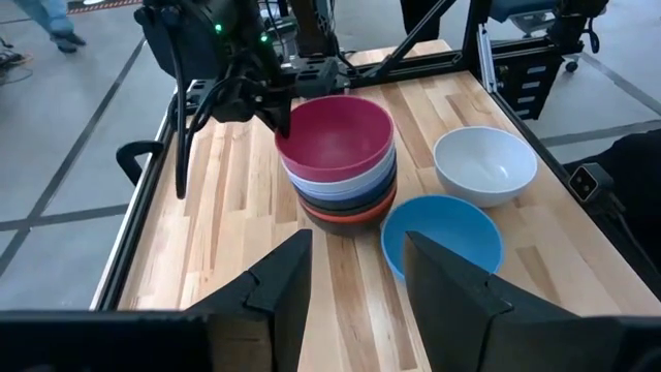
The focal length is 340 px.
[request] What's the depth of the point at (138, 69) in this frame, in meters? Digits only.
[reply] 3.133
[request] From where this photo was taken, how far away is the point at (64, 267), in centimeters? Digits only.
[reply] 163.7
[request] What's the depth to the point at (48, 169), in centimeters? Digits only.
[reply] 221.6
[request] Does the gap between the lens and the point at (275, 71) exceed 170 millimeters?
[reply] Yes
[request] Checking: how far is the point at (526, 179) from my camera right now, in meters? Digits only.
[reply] 0.493
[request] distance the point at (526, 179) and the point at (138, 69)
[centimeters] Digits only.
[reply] 356.3
